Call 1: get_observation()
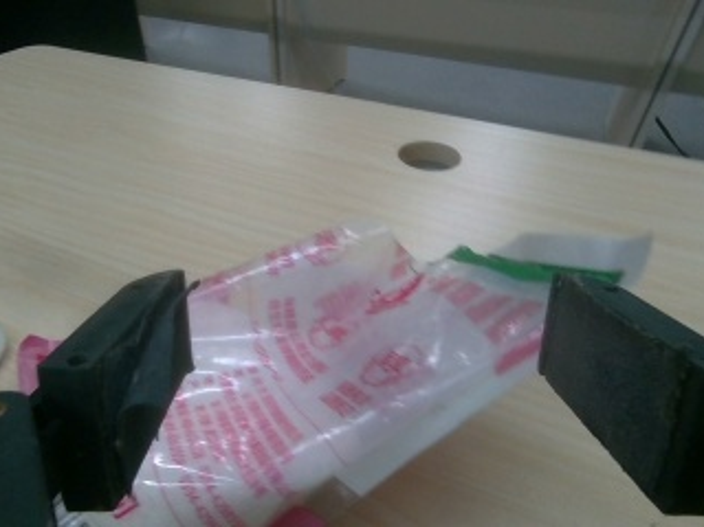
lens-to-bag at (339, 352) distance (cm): 16.7
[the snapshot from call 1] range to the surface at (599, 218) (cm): 32.9
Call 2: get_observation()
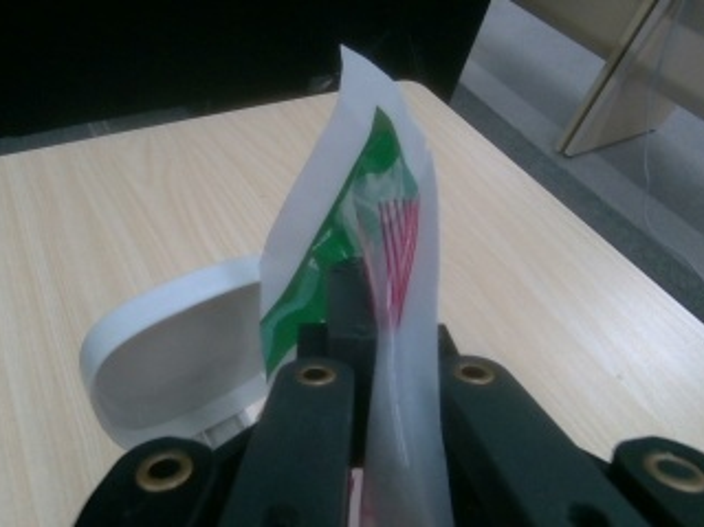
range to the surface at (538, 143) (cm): 172.9
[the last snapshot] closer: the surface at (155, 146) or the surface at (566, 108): surface at (155, 146)
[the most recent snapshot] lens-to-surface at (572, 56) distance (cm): 224.2
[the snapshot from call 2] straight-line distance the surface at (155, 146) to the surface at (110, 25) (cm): 39.5
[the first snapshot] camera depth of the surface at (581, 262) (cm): 16.2
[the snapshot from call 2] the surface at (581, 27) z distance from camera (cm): 151.4
